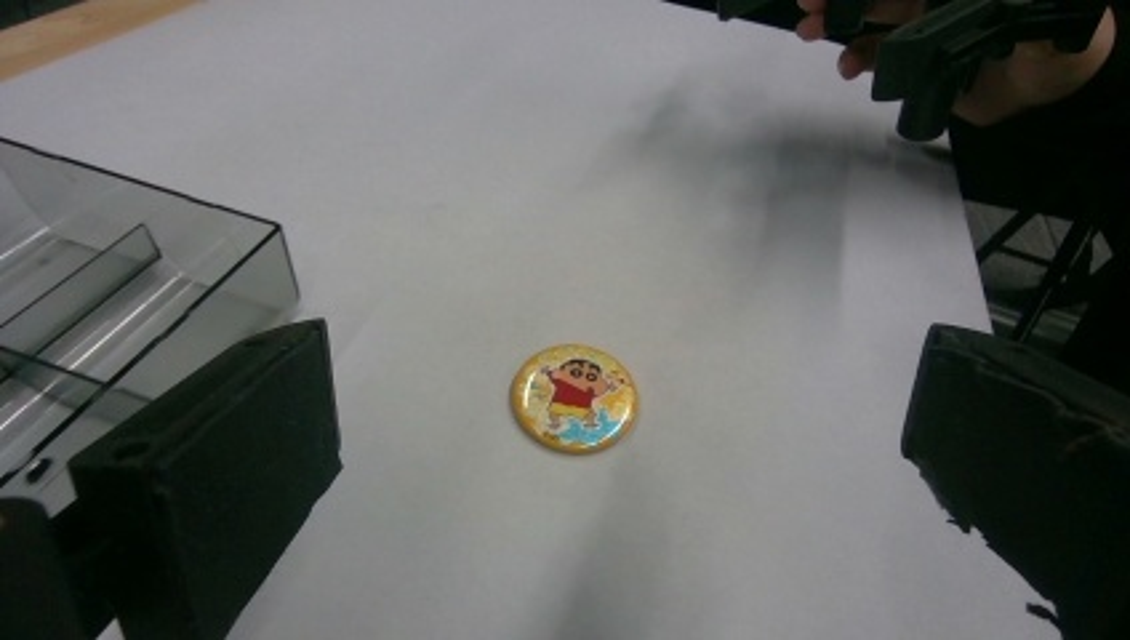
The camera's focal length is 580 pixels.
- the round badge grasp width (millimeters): 43
